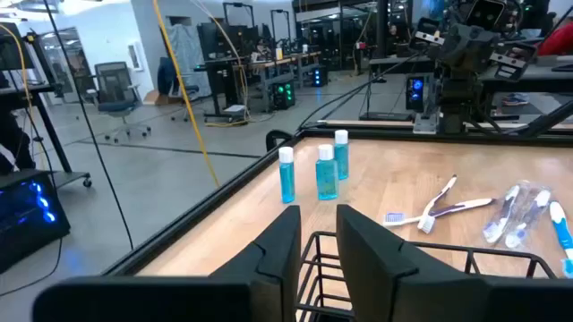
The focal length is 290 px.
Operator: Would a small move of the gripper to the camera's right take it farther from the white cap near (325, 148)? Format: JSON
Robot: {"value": "no"}
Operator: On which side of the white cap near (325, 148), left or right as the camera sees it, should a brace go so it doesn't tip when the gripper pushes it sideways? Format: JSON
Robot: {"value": "right"}
